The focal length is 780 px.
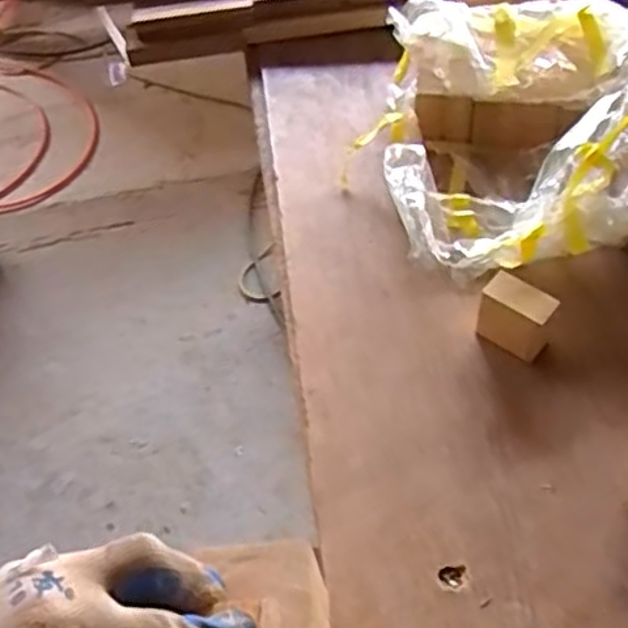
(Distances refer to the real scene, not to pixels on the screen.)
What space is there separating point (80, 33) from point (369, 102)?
5.363 feet

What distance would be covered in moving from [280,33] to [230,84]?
3.769 ft

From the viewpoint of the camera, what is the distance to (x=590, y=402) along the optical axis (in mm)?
653

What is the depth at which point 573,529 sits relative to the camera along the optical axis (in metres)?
0.586

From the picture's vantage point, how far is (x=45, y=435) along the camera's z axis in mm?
1511

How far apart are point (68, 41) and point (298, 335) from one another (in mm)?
1824

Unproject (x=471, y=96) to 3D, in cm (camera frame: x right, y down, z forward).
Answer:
(16.0, -22.0, 79.9)

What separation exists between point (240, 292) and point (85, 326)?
0.335 m

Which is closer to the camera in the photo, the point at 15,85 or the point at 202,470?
the point at 202,470

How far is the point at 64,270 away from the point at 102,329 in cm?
20.9

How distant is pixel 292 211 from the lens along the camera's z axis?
2.638 feet

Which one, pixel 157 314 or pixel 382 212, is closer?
pixel 382 212

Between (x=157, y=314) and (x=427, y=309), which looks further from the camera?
(x=157, y=314)

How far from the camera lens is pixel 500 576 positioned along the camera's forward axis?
571 millimetres

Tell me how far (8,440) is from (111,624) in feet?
4.186

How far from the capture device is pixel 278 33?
0.960m

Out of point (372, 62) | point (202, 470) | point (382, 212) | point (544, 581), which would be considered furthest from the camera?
point (202, 470)

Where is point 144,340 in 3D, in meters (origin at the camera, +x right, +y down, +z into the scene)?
(-0.343, 0.056, 1.614)

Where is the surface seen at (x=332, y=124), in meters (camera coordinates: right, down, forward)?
(0.022, -0.208, 0.880)

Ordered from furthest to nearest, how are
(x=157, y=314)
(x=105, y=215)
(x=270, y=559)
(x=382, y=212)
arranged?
(x=105, y=215), (x=157, y=314), (x=382, y=212), (x=270, y=559)

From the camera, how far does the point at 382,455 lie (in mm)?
633

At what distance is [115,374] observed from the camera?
1567 mm

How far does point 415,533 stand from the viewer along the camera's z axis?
59.6 cm
